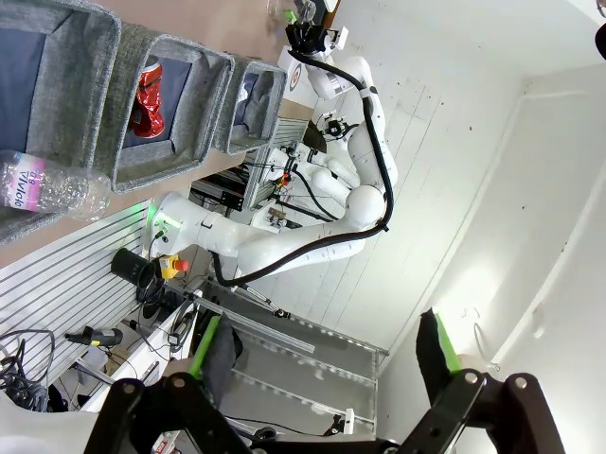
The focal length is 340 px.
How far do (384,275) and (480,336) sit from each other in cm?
168.8

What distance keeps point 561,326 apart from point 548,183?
1.186 m

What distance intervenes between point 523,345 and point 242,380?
262.6cm

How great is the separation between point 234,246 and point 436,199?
308.3 centimetres

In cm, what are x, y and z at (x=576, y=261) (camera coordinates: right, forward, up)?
(160.8, 158.3, -17.5)

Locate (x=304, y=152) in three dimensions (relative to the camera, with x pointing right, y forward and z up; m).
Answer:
(-0.008, 2.392, 0.564)

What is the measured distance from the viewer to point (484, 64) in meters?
2.982

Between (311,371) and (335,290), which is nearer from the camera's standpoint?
(311,371)

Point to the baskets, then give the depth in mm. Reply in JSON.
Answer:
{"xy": [181, 57], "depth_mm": 514}

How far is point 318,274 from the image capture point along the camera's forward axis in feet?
13.556

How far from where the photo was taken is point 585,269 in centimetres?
147.0

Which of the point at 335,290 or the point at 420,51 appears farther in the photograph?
the point at 335,290

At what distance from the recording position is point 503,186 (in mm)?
2948

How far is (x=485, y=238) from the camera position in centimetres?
296.3

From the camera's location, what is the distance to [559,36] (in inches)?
71.51

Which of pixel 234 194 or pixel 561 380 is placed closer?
pixel 561 380

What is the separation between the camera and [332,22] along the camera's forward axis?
3188 mm

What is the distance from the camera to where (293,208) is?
267.6 centimetres
